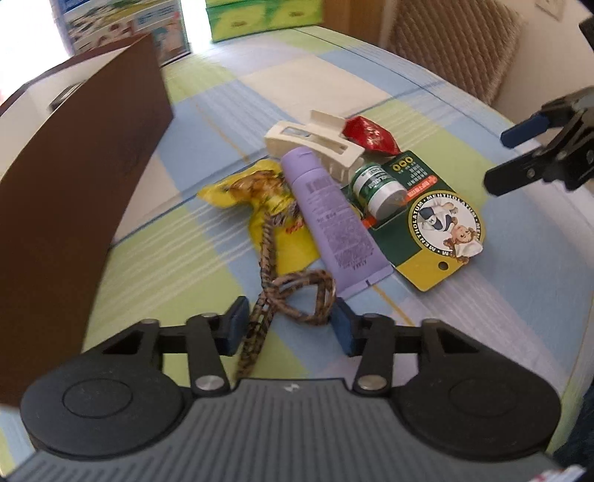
Is the spot at pixel (x=460, y=238) at a shallower depth than the spot at pixel (x=345, y=95)? (Y/N)
Answer:
Y
Depth ordering question: the spot at pixel (x=316, y=232) in front of the spot at pixel (x=176, y=346) relative to the camera? (Y/N)
Answer:
N
the spot at pixel (x=121, y=307) further than 33 cm from cam
(Y/N)
Answer:
N
Is it the spot at pixel (x=219, y=36) or the spot at pixel (x=345, y=290) that's farther from the camera?
Answer:
the spot at pixel (x=219, y=36)
If I drew a straight line from the spot at pixel (x=176, y=346) to the spot at pixel (x=121, y=307), how long would it be in centimetres?
Answer:
That's roughly 11.7 cm.
